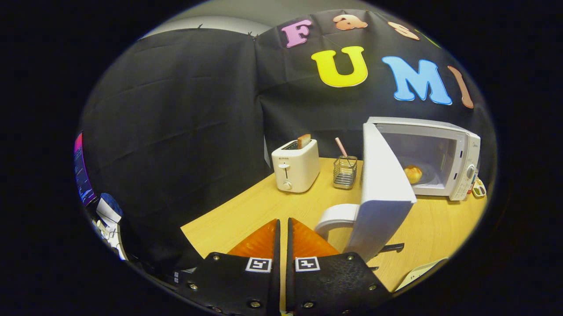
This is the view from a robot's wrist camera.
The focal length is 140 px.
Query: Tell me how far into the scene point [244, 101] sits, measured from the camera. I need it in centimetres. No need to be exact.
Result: 81 cm.
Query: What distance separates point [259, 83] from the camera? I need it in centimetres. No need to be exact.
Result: 86 cm.
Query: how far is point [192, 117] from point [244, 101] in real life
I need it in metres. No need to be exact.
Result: 0.35 m.
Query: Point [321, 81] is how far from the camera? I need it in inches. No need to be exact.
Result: 26 in.
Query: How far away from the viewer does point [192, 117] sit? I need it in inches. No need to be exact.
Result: 24 in.
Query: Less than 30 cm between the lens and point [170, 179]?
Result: Nope.
